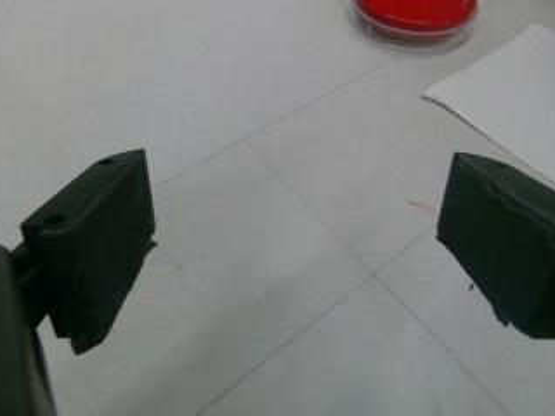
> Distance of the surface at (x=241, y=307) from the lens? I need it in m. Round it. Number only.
0.14
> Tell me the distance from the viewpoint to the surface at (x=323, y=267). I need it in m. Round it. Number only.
0.15
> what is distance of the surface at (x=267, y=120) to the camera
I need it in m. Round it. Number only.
0.20
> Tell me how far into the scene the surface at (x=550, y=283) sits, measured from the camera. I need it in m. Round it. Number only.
0.07
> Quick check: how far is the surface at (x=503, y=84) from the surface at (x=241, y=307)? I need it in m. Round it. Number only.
0.19
